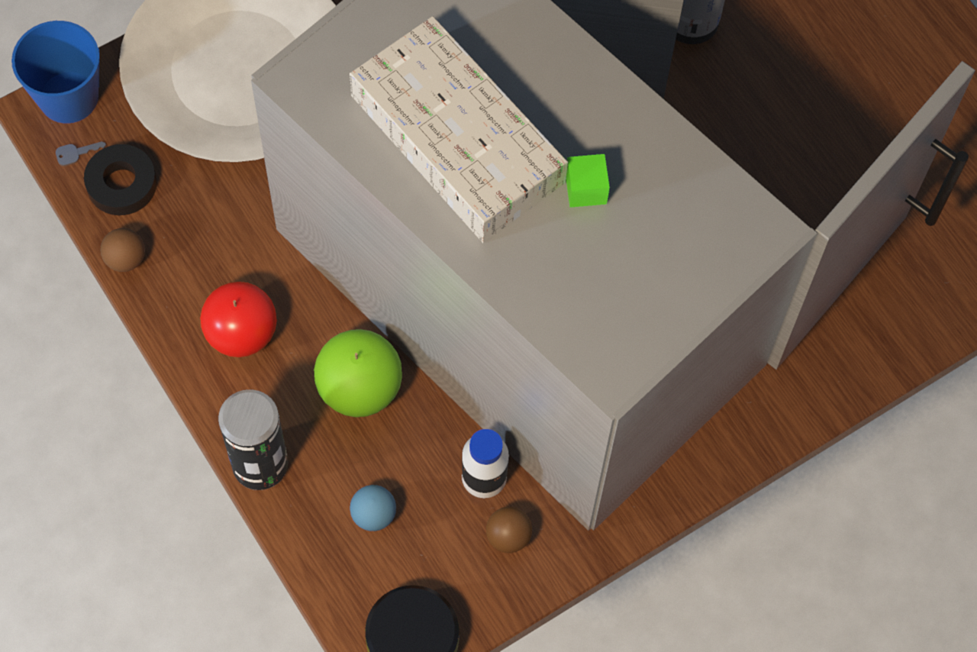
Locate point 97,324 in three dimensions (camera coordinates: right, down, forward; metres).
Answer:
(-0.534, -0.002, 2.830)

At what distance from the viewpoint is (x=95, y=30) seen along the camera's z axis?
3.009 meters

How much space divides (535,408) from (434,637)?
0.773 feet

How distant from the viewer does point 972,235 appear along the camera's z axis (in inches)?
81.59

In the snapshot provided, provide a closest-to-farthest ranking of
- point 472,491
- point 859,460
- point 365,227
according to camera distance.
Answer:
point 365,227, point 472,491, point 859,460

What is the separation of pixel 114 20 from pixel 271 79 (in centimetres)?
130.2

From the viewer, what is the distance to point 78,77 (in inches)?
83.35

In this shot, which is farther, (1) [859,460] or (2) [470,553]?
(1) [859,460]

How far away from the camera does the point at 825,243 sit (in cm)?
174.5

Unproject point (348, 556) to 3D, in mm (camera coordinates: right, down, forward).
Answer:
(-130, 215, 1931)

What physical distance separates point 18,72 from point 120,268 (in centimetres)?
22.3

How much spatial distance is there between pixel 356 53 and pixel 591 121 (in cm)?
21.3

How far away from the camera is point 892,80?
2.139 m

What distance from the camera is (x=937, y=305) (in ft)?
6.700

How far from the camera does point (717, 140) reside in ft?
6.917

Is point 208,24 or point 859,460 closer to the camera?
point 208,24

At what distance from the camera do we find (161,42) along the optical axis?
2129 mm

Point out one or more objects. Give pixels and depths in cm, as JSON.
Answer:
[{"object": "key", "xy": [74, 153], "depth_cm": 208.5}, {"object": "ball", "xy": [122, 250], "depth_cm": 200.3}]
